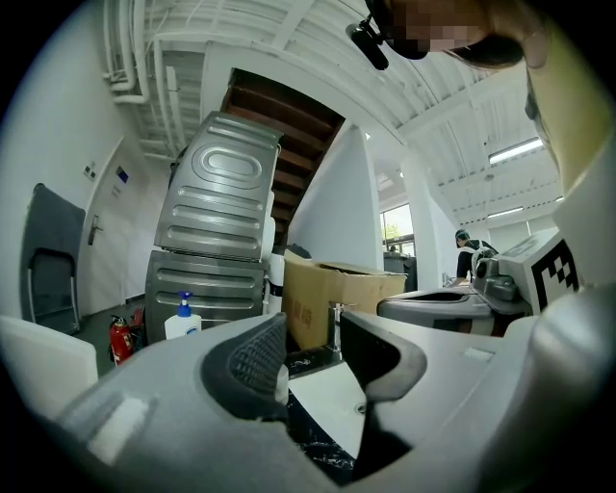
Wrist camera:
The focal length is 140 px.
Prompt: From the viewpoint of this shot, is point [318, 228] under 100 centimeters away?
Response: nope

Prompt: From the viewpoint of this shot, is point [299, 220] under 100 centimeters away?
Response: nope

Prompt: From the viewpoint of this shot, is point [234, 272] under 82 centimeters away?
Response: yep

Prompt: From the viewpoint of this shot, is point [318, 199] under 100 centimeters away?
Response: nope

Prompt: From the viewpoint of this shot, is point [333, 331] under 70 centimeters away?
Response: yep

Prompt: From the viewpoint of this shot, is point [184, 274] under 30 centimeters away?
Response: nope

